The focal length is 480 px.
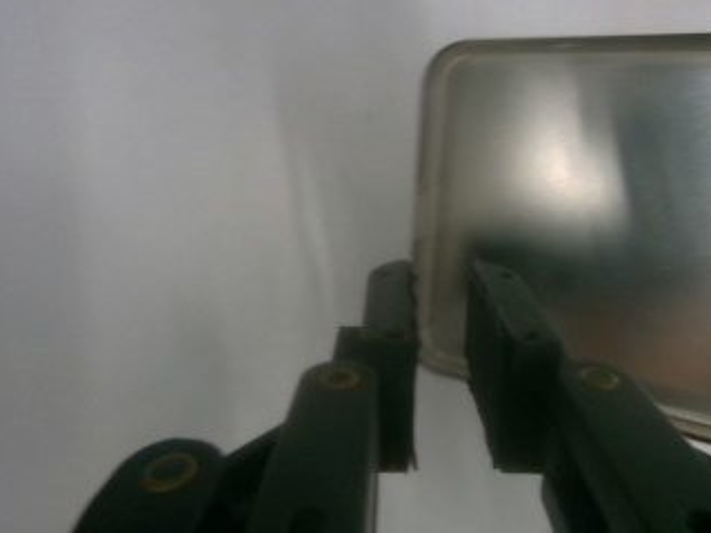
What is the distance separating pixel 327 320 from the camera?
0.162 m

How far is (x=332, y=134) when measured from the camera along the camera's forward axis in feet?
0.566

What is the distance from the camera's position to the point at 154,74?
159mm

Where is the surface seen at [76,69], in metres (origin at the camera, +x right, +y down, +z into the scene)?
(-0.085, -0.060, 0.154)

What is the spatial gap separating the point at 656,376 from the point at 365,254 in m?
0.095

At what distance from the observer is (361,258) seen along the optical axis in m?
0.168

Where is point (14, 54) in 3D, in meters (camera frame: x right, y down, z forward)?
(-0.100, -0.063, 0.150)

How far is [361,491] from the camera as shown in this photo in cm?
5.2

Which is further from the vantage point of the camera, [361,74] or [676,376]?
[361,74]

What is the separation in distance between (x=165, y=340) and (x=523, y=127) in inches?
4.96

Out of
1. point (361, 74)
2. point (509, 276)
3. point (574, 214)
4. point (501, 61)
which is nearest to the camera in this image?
point (509, 276)

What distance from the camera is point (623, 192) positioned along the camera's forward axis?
4.85 inches

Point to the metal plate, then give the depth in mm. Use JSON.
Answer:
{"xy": [645, 200], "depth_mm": 119}

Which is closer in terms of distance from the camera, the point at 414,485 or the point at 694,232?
the point at 694,232

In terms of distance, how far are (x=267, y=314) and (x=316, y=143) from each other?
62 millimetres

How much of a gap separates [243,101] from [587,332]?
0.130 m

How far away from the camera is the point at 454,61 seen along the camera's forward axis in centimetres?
16.5

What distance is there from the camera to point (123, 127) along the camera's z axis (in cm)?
15.5
